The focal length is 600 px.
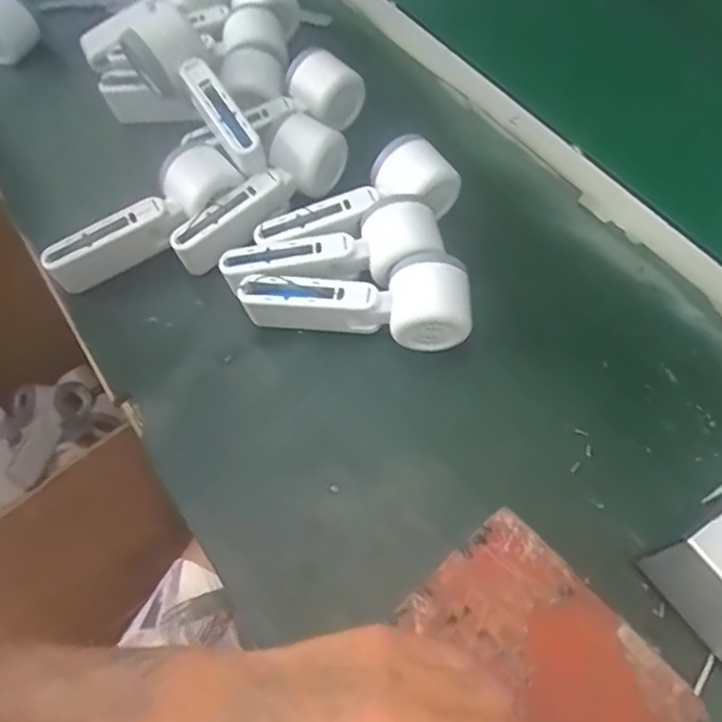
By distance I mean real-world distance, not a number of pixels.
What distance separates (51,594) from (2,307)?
0.36 m

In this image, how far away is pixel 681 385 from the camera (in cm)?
43.4

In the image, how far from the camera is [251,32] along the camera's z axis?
23.93 inches

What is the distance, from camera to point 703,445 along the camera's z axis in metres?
0.42

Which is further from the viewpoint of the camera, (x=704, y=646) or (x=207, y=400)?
(x=207, y=400)

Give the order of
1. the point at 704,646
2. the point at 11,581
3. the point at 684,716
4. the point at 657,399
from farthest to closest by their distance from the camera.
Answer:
the point at 11,581 > the point at 657,399 > the point at 704,646 > the point at 684,716

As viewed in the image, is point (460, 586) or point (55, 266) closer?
point (460, 586)

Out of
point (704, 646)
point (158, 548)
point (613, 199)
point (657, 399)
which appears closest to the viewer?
point (704, 646)

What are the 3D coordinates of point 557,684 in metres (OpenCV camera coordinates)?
(0.104, 0.172, 0.321)

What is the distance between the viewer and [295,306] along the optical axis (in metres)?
0.43

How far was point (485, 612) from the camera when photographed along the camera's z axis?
0.34m

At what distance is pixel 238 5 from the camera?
601 mm

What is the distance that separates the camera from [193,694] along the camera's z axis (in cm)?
27.0

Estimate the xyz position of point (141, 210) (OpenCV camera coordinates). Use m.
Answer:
(-0.169, -0.116, 0.466)

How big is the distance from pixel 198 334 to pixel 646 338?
1.120 feet

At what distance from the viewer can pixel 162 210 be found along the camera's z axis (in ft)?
1.56

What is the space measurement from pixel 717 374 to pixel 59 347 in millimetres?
820

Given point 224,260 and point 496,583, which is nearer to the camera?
point 496,583

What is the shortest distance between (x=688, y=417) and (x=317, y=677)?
31.3cm

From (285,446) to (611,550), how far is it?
240mm

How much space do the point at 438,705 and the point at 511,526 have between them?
0.426 feet

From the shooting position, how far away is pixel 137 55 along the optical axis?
486mm

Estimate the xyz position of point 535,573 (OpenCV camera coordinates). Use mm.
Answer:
(99, 121, 343)
